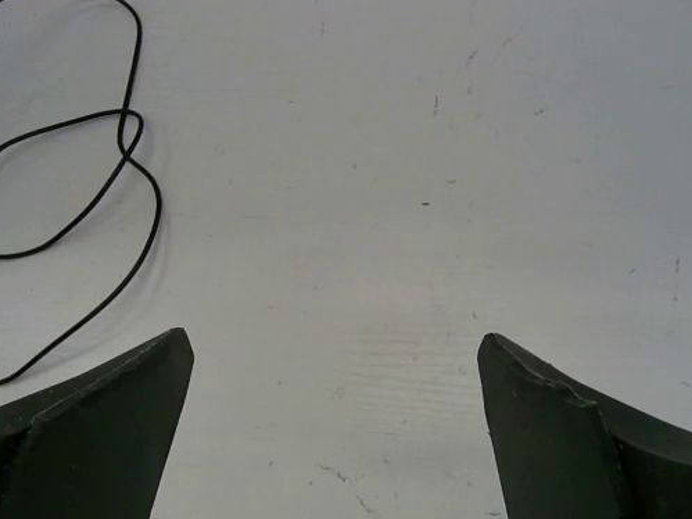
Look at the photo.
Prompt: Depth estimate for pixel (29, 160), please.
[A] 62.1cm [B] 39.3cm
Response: [B]

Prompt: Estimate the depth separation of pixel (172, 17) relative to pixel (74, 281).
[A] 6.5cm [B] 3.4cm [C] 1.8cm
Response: [A]

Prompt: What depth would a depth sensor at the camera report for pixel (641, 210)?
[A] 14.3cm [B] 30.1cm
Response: [B]

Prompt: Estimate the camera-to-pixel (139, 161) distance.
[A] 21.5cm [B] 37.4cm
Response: [B]

